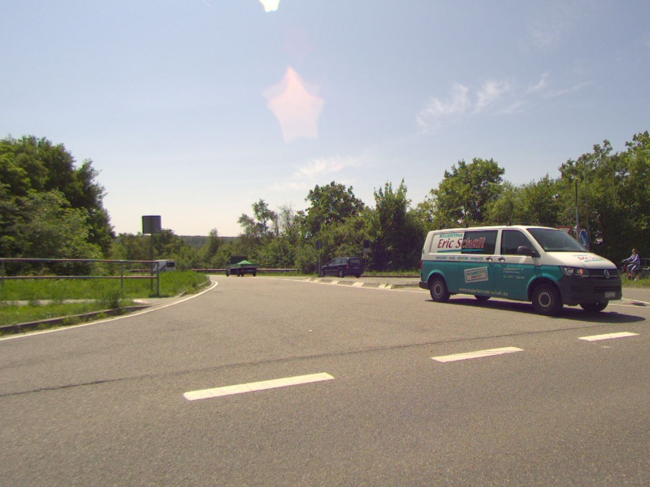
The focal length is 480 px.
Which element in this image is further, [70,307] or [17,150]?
[17,150]

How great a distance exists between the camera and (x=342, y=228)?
4405cm

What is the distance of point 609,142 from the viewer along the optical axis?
39.4 metres

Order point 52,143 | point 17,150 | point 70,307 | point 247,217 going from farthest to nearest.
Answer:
point 247,217
point 52,143
point 17,150
point 70,307

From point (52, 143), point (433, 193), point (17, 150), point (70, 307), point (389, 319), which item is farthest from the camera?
point (433, 193)

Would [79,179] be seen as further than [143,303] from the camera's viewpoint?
Yes

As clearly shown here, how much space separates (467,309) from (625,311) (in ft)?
11.1

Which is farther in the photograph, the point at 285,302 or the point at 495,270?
the point at 285,302

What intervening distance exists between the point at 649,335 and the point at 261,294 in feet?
32.8

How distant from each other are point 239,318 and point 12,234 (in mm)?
24970

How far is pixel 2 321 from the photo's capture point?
8356 millimetres

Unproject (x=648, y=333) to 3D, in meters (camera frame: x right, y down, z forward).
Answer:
(5.25, 1.41, 7.49)

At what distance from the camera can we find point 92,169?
42.7 meters

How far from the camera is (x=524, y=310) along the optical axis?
10.1 metres

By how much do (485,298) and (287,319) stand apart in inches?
242

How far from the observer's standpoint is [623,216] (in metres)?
32.3

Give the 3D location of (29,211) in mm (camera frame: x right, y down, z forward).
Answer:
(-19684, -2059, 33872)

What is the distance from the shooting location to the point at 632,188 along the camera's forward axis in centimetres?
3485

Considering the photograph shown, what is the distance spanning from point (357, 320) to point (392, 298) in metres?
4.58

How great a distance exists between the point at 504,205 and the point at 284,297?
29.6 m

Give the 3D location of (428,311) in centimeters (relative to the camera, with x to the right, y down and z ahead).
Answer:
(218, 137, 1003)

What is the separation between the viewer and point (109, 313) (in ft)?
34.8

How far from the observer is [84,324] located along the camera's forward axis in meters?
8.85
